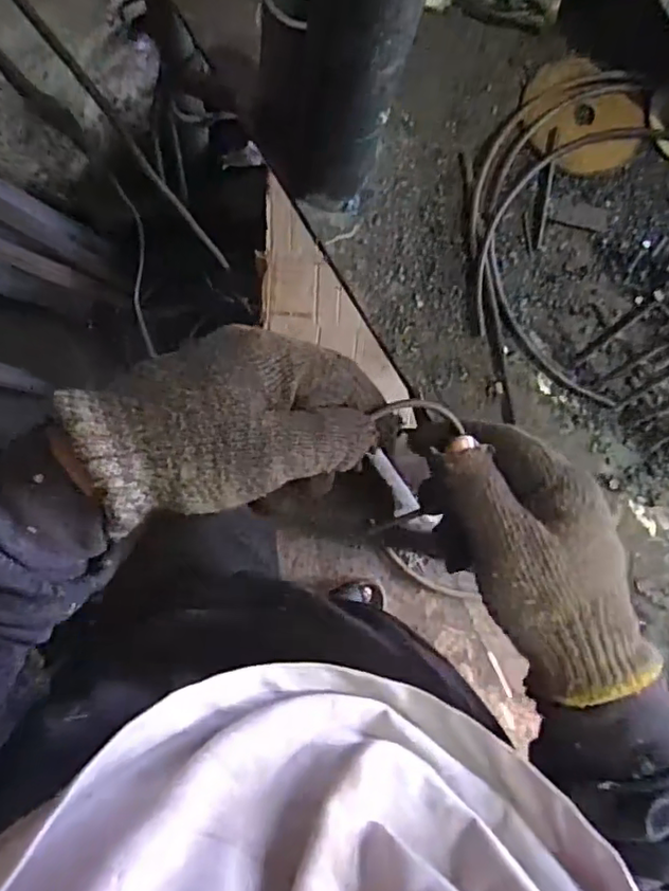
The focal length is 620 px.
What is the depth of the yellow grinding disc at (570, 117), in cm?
43.8
